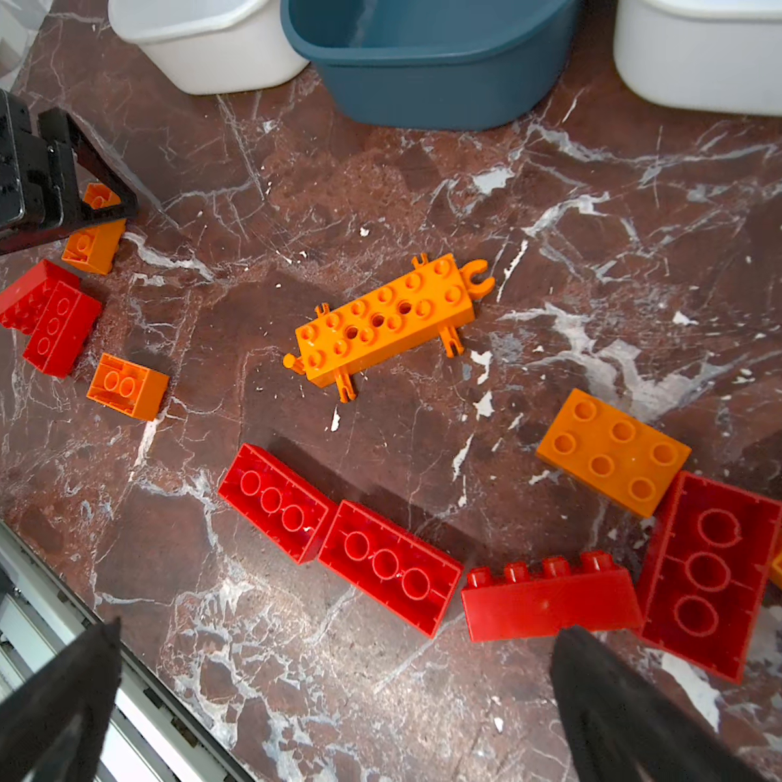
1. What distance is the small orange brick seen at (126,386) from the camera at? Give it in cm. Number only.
30.2
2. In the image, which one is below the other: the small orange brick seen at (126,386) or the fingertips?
the fingertips
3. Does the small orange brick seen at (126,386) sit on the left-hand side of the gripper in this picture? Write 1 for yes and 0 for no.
1
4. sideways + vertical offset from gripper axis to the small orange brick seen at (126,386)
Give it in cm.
left: 13.5, then down: 4.5
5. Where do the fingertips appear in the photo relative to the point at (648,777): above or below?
above
